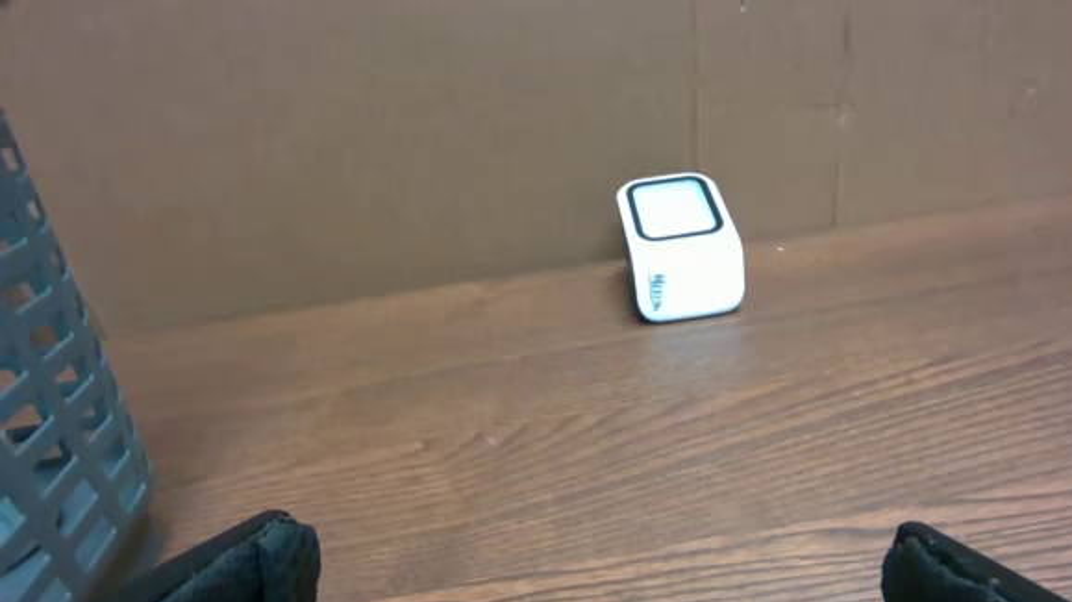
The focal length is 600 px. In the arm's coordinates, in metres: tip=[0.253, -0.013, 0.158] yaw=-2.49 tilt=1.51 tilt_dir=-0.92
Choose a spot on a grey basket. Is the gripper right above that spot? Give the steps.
Grey basket: pixel (76, 473)
Spot straight below the gripper: below the picture
Offset right in the picture ≈ -0.242 m
Offset up in the picture ≈ 0.136 m
Picture right, in the arm's axes = (cos(yaw), sin(yaw)) = (cos(-2.49), sin(-2.49)) = (-0.795, -0.606)
Picture up, in the arm's axes = (-sin(yaw), cos(yaw)) = (0.606, -0.795)
Move = offset right · picture right + offset up · picture up = -0.242 · (-0.795, -0.606) + 0.136 · (0.606, -0.795) = (0.275, 0.039) m
Target = tip + move = (0.253, -0.013) + (0.275, 0.039) = (0.528, 0.026) m
Length of the move = √(0.275² + 0.039²) = 0.278 m
Lined up (within 0.02 m)? 0.278 ≥ 0.02, so no
